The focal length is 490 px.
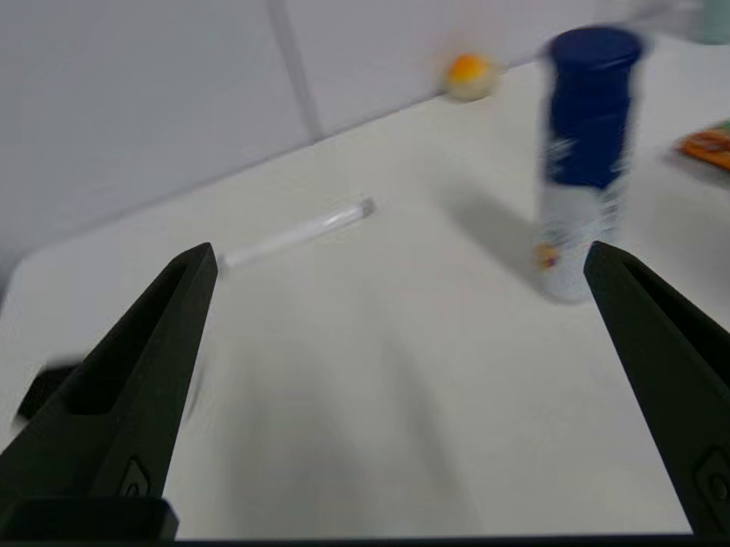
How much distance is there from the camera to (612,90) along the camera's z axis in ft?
0.77

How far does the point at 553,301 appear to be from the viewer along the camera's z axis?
0.35m

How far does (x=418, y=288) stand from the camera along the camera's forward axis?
1.295 ft

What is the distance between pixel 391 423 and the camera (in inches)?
12.48

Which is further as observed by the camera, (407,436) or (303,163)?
(303,163)

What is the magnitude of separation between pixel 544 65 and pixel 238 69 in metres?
0.37

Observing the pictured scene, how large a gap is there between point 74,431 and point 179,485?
29.0cm

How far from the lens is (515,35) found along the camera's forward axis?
0.61 m

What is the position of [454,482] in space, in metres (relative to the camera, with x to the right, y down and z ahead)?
(0.052, 0.121, 0.280)

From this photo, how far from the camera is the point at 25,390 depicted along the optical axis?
0.42m

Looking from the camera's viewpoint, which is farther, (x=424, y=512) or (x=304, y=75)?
(x=304, y=75)

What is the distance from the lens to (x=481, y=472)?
0.920 ft

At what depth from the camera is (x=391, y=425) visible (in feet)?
1.03

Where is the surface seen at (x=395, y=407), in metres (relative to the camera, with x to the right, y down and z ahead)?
(0.020, 0.089, 0.325)

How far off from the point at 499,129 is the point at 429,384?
0.32 metres

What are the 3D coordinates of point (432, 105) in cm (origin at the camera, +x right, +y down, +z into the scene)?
(8.3, -20.7, 60.3)

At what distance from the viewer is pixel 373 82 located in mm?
582

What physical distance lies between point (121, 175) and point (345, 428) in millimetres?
399

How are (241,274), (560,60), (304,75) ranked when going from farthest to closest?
1. (304,75)
2. (241,274)
3. (560,60)

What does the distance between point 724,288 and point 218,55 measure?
1.609ft

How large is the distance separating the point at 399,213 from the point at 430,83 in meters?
0.23

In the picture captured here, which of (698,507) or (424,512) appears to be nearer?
(698,507)

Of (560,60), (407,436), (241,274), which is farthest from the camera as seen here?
(241,274)
